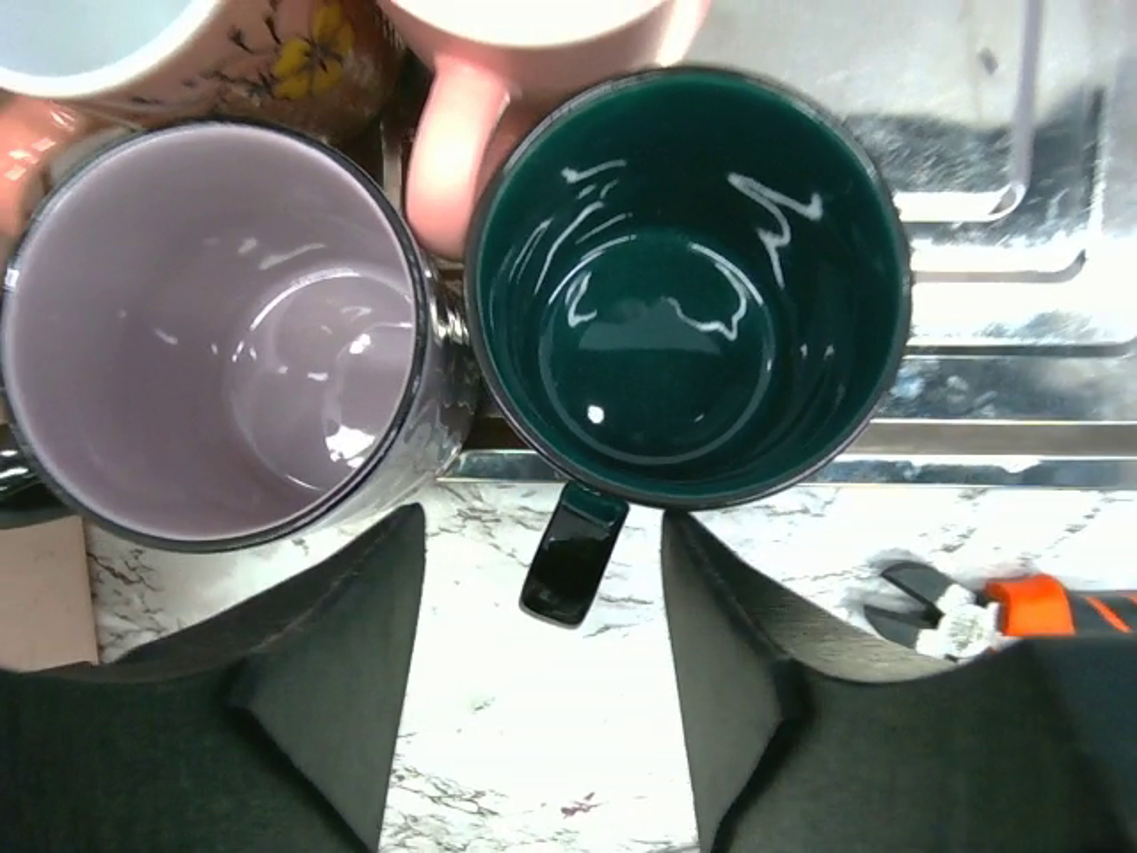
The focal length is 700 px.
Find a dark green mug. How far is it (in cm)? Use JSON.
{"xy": [688, 274], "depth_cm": 21.3}
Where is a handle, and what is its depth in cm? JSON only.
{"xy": [574, 551], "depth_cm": 15.2}
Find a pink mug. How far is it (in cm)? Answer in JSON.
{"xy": [500, 54], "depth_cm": 12.2}
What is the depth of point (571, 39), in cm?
11.8
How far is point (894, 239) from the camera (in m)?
0.13
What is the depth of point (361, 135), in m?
0.22
